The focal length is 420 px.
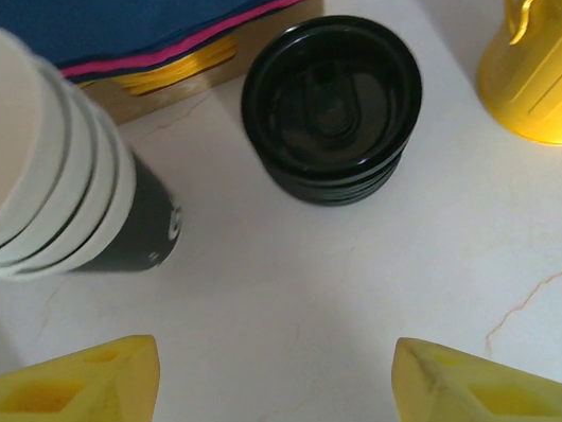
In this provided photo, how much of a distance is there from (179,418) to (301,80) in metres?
0.22

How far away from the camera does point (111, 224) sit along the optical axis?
181mm

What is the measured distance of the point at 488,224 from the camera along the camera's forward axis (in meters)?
0.26

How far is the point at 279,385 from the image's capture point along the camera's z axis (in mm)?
252

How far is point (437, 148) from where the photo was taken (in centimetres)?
27.1

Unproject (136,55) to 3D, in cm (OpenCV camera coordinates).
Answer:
(-8.8, -9.5, 25.0)

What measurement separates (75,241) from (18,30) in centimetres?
17.5

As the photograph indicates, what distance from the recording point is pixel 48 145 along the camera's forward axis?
0.13 metres

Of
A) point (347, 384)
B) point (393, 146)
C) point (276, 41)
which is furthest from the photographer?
point (347, 384)

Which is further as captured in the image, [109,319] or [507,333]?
[109,319]

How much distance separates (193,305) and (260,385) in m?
0.07

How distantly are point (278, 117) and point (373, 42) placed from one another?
0.06 m

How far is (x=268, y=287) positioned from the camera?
10.47 inches

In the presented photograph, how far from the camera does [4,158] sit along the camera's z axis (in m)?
0.13

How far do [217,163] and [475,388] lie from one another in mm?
242

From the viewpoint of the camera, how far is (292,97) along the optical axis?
233 mm

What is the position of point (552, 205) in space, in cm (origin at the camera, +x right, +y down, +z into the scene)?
(16.3, -0.3, 25.2)

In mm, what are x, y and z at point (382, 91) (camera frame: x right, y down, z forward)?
(52, -61, 214)

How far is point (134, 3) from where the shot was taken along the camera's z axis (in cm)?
25.3

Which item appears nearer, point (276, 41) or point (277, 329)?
point (276, 41)

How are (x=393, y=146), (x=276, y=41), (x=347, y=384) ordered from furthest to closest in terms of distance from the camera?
(x=347, y=384) > (x=276, y=41) > (x=393, y=146)

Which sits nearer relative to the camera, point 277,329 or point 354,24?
point 354,24

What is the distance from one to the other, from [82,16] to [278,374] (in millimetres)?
252
